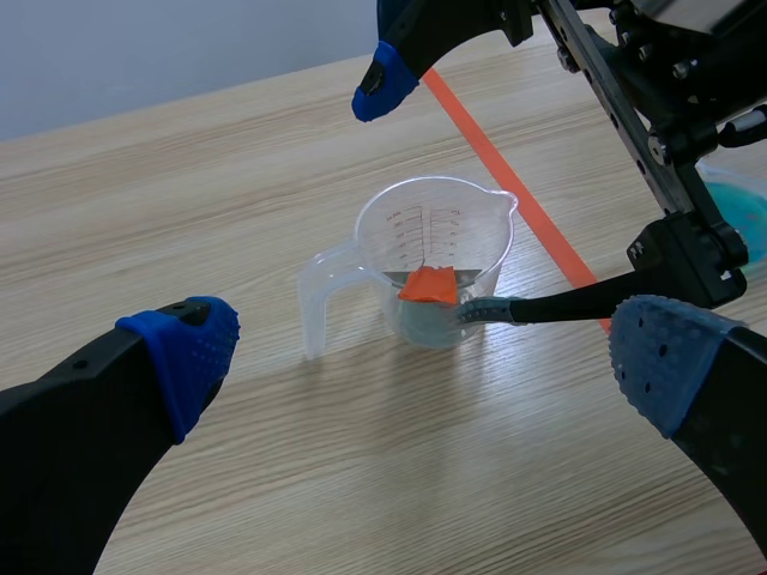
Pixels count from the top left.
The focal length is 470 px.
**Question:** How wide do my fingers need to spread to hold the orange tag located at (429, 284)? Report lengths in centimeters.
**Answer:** Best guess: 2.7cm.

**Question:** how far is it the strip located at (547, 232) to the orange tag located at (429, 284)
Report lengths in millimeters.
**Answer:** 175mm or so.

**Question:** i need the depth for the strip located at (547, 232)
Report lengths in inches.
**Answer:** The depth is 15.1in.

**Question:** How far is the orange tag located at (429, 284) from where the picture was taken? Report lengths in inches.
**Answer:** Close to 9.9in.

